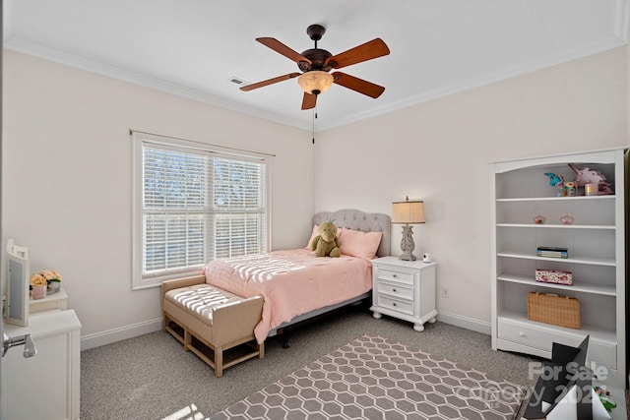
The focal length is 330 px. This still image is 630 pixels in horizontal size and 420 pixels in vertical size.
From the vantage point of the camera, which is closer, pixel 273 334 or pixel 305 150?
pixel 273 334

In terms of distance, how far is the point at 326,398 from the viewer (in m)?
2.29

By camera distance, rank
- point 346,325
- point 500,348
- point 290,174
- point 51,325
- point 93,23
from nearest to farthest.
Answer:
point 51,325, point 93,23, point 500,348, point 346,325, point 290,174

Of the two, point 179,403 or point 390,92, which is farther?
point 390,92

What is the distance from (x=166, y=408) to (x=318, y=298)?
1574mm

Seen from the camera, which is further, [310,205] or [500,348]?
[310,205]

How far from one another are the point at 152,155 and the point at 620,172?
414cm

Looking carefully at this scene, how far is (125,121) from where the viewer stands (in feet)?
10.7

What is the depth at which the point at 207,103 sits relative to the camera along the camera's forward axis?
389cm

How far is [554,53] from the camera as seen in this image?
290 centimetres

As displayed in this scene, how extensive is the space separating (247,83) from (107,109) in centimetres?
139

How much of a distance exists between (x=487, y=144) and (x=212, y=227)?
3242mm

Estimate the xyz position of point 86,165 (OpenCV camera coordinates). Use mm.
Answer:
(-2133, -413, 3033)

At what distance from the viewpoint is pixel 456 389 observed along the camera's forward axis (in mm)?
2381

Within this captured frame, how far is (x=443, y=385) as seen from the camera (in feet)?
7.98

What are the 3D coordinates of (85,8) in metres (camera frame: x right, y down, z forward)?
(-1.62, -1.42, 2.29)

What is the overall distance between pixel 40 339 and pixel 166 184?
6.57ft

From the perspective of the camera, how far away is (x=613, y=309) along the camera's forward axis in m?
2.68

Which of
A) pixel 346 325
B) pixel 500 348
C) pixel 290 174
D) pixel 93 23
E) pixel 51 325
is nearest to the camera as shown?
pixel 51 325

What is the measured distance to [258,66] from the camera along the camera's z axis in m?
3.12

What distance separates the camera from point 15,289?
2.01 meters

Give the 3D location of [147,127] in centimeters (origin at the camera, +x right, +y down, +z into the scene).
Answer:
(-176, -87, 341)

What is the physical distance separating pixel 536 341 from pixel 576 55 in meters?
2.50
